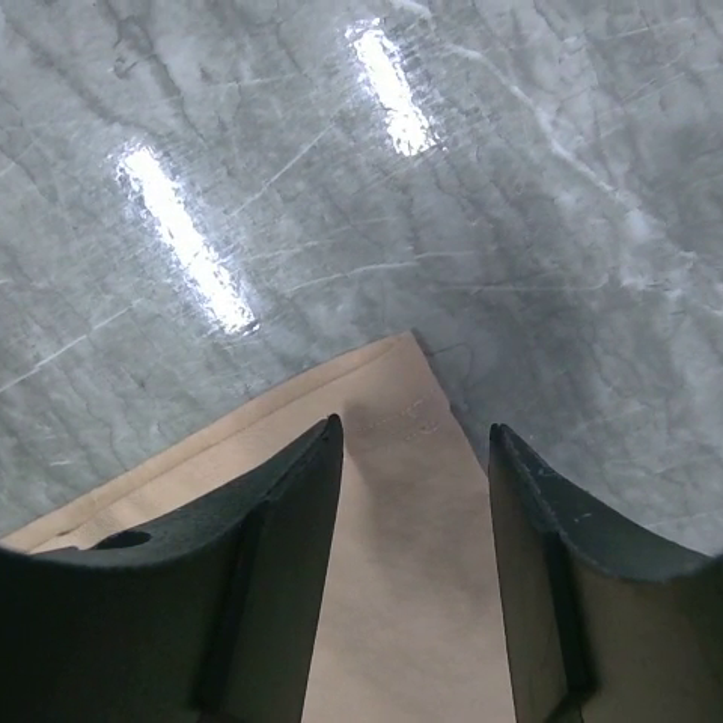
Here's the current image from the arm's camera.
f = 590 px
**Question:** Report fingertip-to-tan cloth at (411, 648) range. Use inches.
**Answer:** That's about 3.1 in.

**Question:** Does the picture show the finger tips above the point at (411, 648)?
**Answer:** Yes.

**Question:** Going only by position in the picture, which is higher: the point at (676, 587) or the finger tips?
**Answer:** In the picture, the finger tips appear higher than the point at (676, 587).

